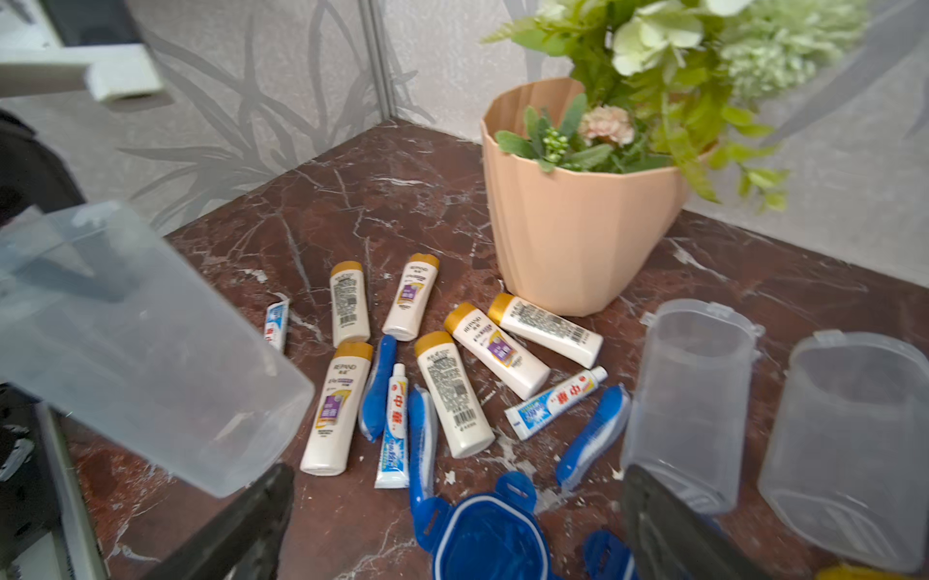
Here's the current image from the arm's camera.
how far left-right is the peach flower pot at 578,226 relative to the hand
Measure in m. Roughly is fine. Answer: right: 0.10 m
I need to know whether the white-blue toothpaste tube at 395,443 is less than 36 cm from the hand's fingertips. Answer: yep
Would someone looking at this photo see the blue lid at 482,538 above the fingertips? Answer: nope
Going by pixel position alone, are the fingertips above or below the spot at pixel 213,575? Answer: above
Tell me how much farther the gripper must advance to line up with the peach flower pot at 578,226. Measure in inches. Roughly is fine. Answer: 8 in
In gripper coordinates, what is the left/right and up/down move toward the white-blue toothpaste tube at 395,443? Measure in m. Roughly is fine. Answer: left: 0.05 m, down: 0.16 m
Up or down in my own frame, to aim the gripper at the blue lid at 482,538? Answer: down
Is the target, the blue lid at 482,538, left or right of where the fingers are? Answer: right
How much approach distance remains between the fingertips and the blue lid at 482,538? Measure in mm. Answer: 85 mm
